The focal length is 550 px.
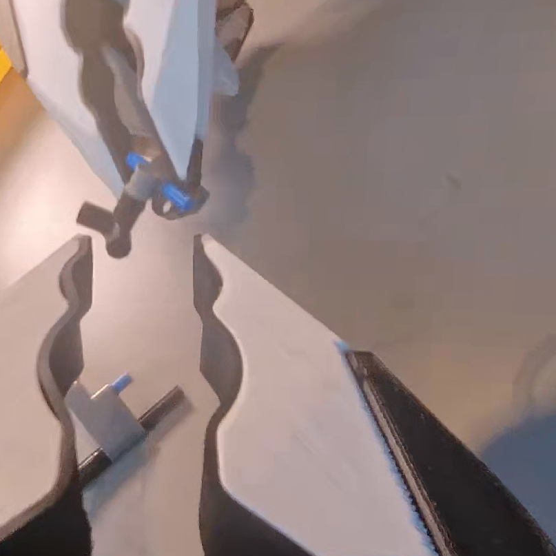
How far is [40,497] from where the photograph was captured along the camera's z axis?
0.06 meters

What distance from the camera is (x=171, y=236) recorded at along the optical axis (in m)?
0.24

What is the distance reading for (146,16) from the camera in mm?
159

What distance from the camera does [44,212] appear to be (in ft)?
0.87

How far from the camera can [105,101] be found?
0.555 feet

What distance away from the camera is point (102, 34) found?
0.20m

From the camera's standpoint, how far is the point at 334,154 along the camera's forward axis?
0.26 metres

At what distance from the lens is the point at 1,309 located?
0.10 meters
